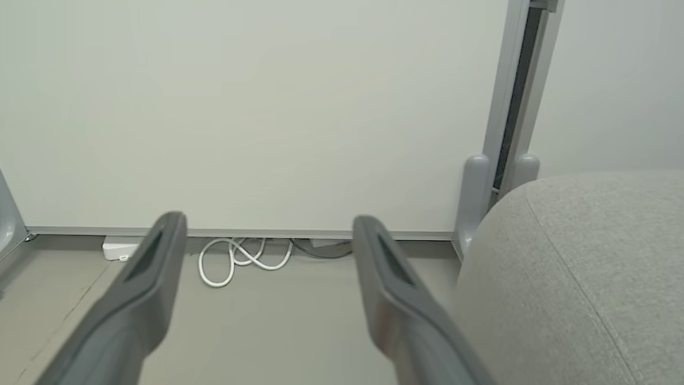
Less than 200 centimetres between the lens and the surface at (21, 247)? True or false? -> true
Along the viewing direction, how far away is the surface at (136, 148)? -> 75.6 centimetres
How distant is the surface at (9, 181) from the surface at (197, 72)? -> 50.2 centimetres
